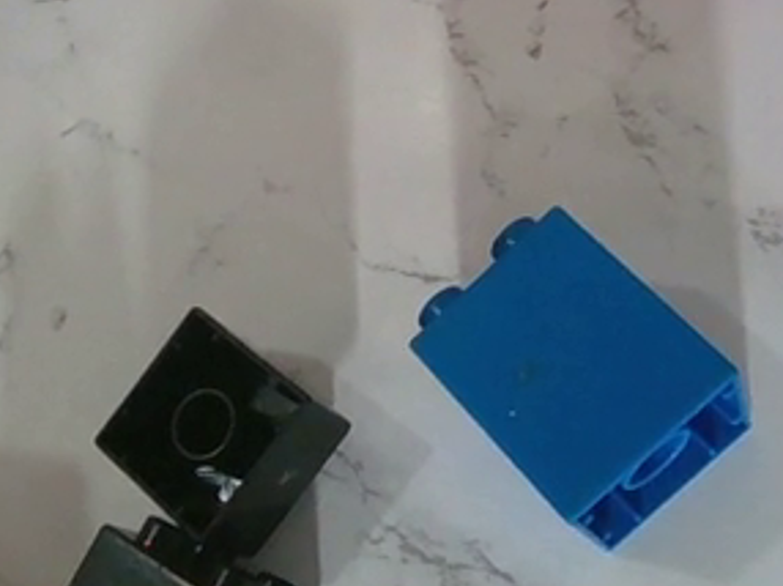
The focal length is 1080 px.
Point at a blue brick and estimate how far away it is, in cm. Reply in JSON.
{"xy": [579, 373], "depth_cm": 15.6}
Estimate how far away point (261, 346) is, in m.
0.217
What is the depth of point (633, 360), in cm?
15.3
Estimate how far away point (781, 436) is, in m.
0.173
